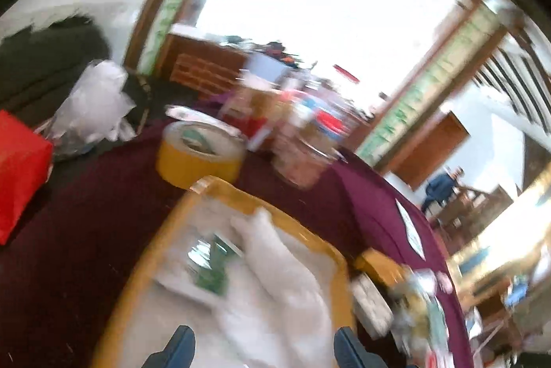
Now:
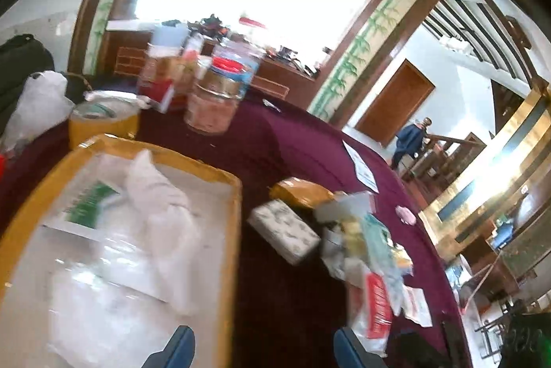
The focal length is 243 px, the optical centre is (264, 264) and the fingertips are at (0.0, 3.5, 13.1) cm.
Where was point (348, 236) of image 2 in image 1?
[416, 316]
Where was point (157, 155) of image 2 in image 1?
[273, 217]
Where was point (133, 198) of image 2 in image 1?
[256, 266]
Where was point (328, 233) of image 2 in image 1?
[397, 308]
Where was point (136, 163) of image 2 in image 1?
[258, 227]
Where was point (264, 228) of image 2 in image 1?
[358, 306]
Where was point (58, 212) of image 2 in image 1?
[174, 267]
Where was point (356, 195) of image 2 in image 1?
[423, 275]
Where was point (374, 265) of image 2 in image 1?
[434, 345]
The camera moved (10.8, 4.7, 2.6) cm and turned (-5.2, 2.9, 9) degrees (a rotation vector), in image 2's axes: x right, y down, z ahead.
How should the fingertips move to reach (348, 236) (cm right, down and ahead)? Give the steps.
In image 1: (416, 316)
Lens distortion: too large to triangulate
Depth by eye ≈ 29.3 cm
Right of the camera ≈ 10.7 cm
Down from the camera ≈ -3.5 cm
Offset = (right, down, depth) - fingertips = (10.7, -3.5, 29.3) - (0.0, 3.5, 13.1) = (10.7, -7.0, 16.2) cm
Is that point where the fingertips would close? no
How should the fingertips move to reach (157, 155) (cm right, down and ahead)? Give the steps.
In image 1: (273, 217)
Lens distortion: too large to triangulate
Depth by eye ≈ 23.7 cm
Right of the camera ≈ -12.2 cm
Down from the camera ≈ -12.4 cm
Offset = (right, down, depth) - fingertips = (-12.2, -12.4, 23.7) - (0.0, 3.5, 13.1) = (-12.2, -15.9, 10.6) cm
Is that point where the fingertips would close? no
